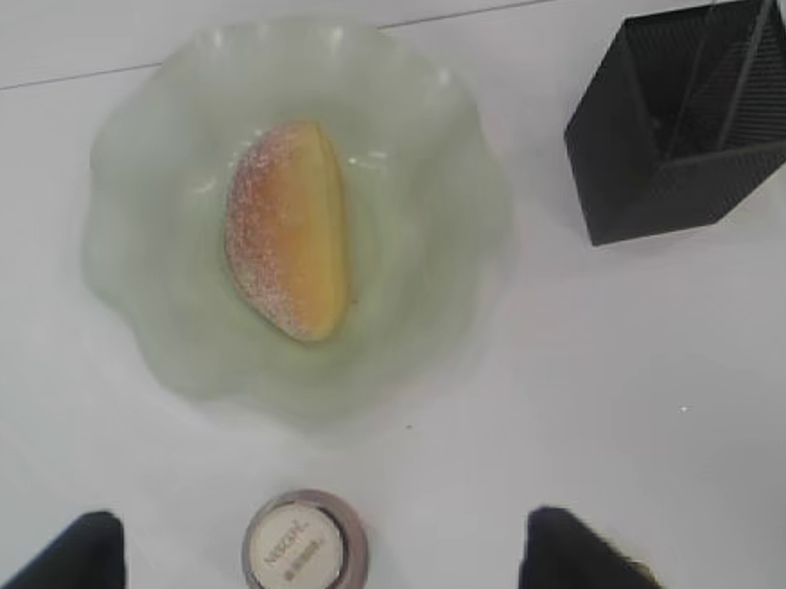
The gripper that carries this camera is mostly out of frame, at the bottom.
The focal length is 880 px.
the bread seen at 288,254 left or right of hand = left
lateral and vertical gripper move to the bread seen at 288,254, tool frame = left by 1 cm / down by 4 cm
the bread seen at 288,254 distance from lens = 44 cm
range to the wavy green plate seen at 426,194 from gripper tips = 39 cm
